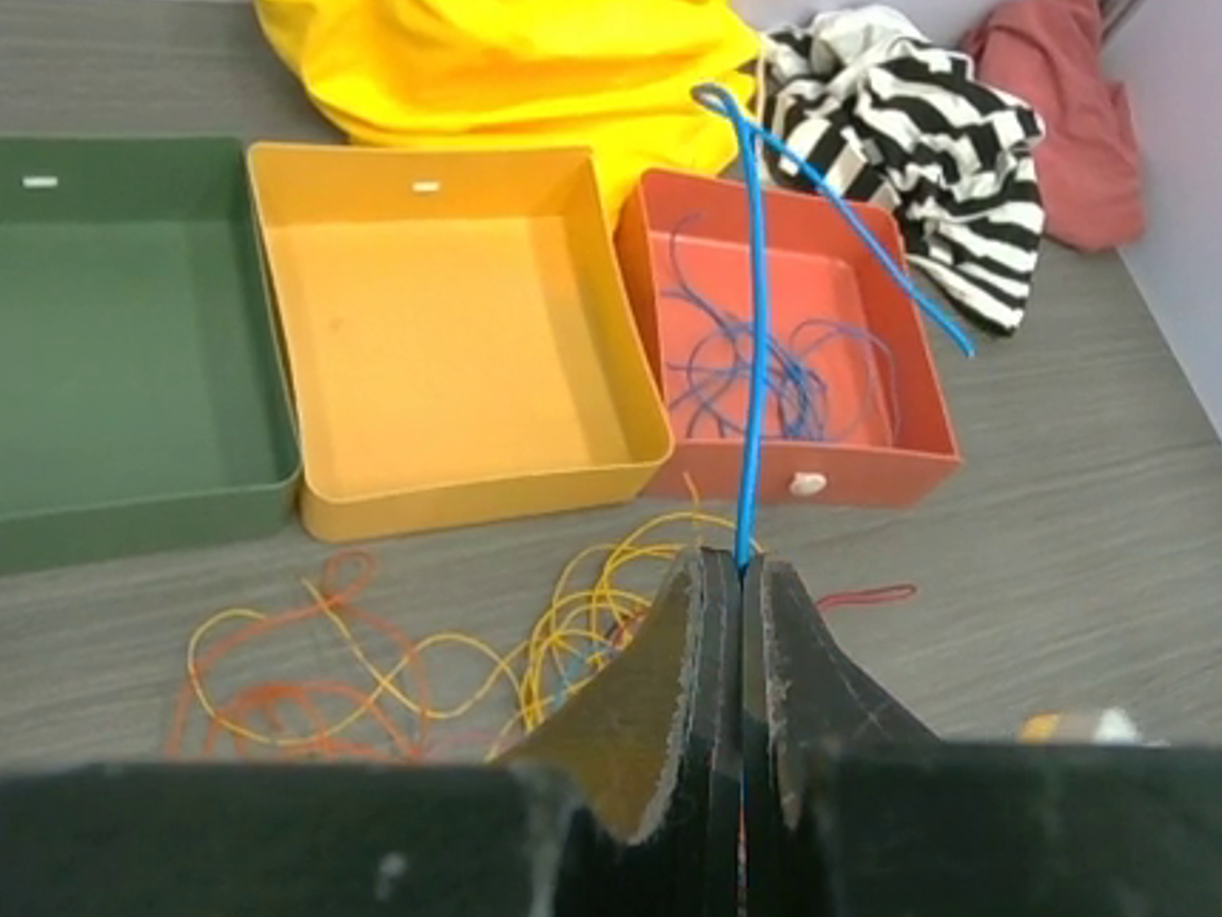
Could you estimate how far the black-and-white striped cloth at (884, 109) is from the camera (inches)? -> Close to 31.4in.
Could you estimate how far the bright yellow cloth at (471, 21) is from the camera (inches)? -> Close to 23.8in.
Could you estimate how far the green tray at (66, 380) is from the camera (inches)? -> Close to 21.1in.
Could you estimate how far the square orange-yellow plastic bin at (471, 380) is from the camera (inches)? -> Close to 24.4in.
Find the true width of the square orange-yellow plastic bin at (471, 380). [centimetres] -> It measures about 18.2cm.
